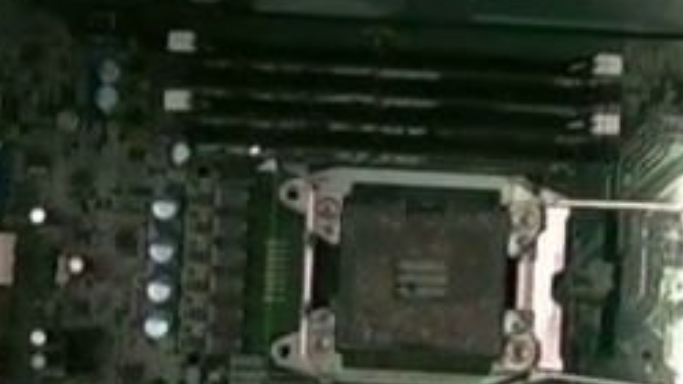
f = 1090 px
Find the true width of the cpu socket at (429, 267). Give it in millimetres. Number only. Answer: 87
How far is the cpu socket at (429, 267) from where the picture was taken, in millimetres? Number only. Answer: 386
